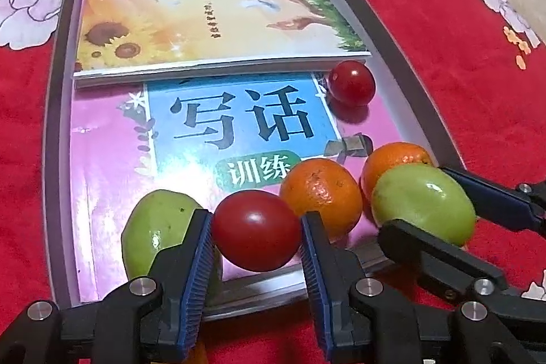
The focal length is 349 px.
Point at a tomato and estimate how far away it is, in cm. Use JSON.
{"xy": [257, 229], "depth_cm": 10.7}
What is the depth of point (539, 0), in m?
0.501
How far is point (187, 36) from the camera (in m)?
0.224
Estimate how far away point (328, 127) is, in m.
0.221
